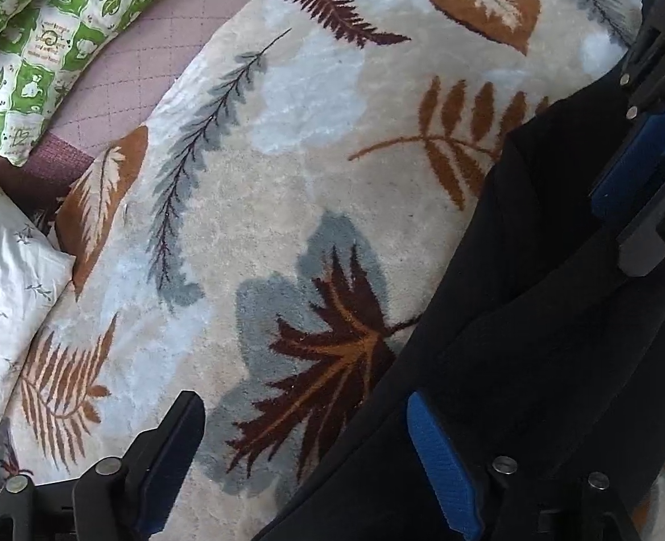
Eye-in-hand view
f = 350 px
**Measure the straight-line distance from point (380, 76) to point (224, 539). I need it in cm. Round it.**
29 cm

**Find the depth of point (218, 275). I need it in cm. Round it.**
19 cm

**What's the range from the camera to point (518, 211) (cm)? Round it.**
14 cm

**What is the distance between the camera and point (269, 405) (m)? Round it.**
0.16 m

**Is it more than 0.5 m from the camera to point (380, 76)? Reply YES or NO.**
NO

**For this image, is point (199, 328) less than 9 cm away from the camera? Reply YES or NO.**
NO

